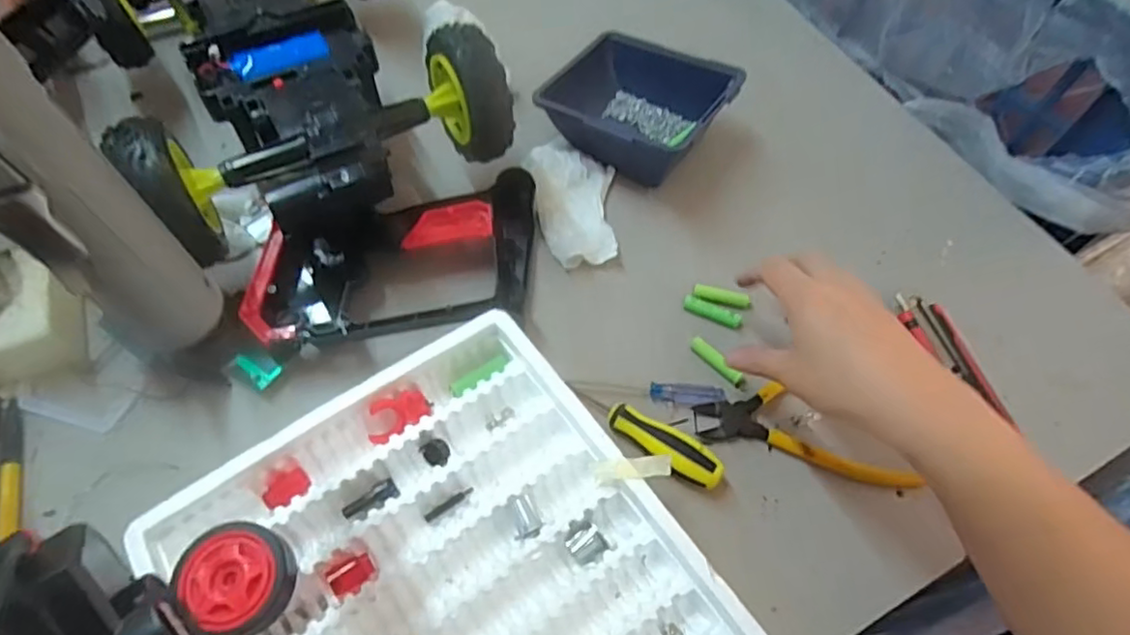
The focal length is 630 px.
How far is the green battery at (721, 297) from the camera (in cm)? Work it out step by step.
Opposite edges: (692, 290), (751, 303)
True span ≈ 4.6 cm
Span in pixels = √((751 - 692)² + (303 - 290)²) = 60 px
Distance = focal length × true span / span in pixels = 630 × 4.6 / 60 = 48.3 cm
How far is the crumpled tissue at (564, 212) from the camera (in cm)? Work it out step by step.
Opposite edges: (561, 139), (595, 266)
True span ≈ 10.8 cm
Span in pixels = √((595 - 561)² + (266 - 139)²) = 131 px
Distance = focal length × true span / span in pixels = 630 × 10.8 / 131 = 51.9 cm
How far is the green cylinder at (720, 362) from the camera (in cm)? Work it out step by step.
Opposite edges: (691, 339), (744, 384)
True span ≈ 4.9 cm
Span in pixels = √((744 - 691)² + (384 - 339)²) = 70 px
Distance = focal length × true span / span in pixels = 630 × 4.9 / 70 = 44.1 cm
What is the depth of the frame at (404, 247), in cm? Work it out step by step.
Opposite edges: (249, 283), (534, 241)
True span ≈ 21.1 cm
Span in pixels = √((534 - 249)² + (283 - 241)²) = 288 px
Distance = focal length × true span / span in pixels = 630 × 21.1 / 288 = 46.2 cm
